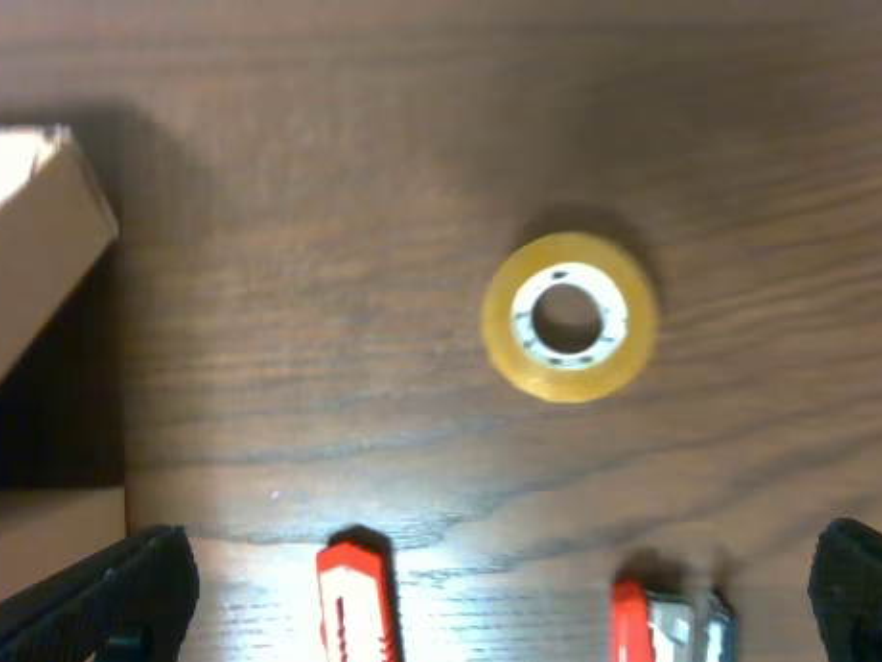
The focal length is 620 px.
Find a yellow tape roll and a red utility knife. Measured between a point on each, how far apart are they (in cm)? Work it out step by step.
Yellow tape roll: pixel (576, 260), depth ~ 20.1 cm
Red utility knife: pixel (353, 574), depth ~ 22.0 cm
Gap in the image plane ~ 13.3 cm
Depth gap = 22.0 - 20.1 = 1.9 cm
Straight-line distance = sqrt(gap in the image plane**2 + depth gap**2) = sqrt(13.3**2 + 1.9**2) = 13.4 cm
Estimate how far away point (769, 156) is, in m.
0.212
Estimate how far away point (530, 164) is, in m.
0.220
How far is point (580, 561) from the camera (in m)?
0.220
